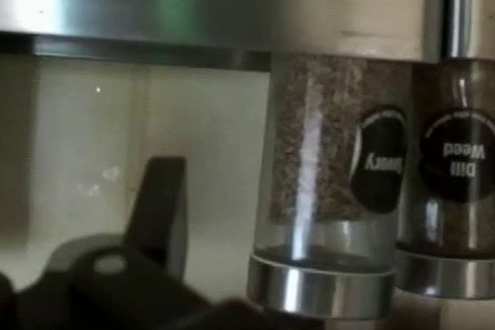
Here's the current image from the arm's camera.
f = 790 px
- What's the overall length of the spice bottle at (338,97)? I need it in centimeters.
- 7.5 cm
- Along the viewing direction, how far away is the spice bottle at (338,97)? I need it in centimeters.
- 22.9 cm
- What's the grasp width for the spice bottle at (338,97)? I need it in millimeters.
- 41 mm
